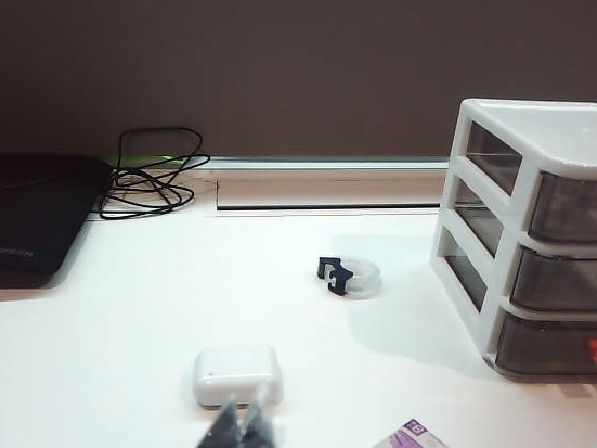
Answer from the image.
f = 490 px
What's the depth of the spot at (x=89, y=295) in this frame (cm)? 39.9
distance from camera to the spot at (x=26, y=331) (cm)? 35.7
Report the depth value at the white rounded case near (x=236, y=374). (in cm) 30.3
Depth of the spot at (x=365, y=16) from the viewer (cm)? 58.1
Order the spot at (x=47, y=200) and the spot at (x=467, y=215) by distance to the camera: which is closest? spot at (x=467, y=215)
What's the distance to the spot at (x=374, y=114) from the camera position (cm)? 64.3
